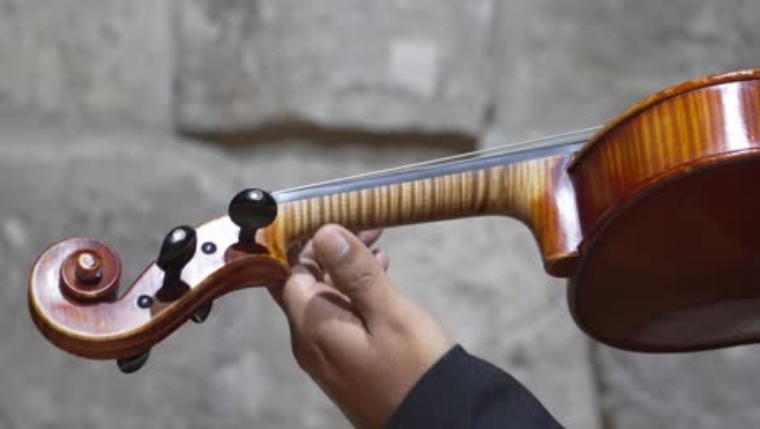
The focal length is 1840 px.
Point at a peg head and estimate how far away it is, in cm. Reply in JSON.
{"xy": [252, 210], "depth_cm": 77.3}
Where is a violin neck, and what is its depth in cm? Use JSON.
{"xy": [450, 199], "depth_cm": 83.0}
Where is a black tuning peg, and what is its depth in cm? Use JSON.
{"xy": [176, 262], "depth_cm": 77.5}
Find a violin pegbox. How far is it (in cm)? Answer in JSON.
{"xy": [159, 286], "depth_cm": 78.2}
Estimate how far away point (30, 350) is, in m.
1.167
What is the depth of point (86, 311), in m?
0.763
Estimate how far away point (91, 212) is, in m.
1.189
